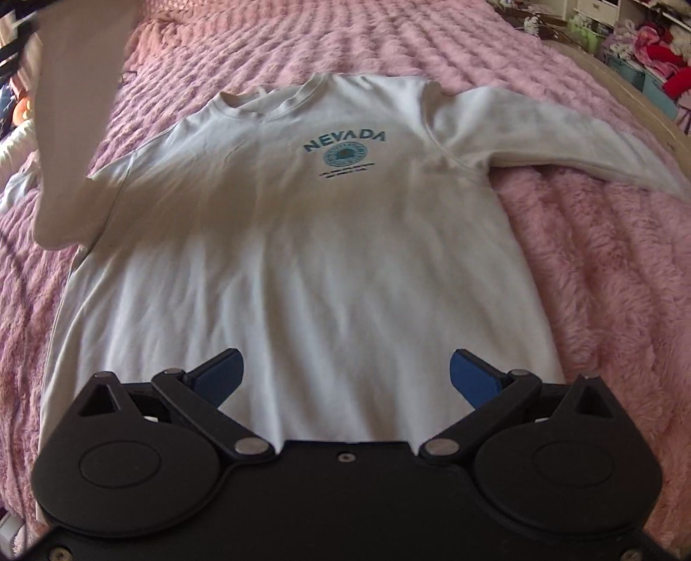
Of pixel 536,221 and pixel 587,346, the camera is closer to pixel 587,346.
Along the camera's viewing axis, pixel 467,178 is 27.0 cm out.
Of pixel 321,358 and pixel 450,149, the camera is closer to pixel 321,358.
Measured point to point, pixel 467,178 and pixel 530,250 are 9.3 cm apart.
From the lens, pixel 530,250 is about 21.7 cm away.
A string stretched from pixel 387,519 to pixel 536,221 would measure 25.9 cm.
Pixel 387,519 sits 4.0 cm from the camera.
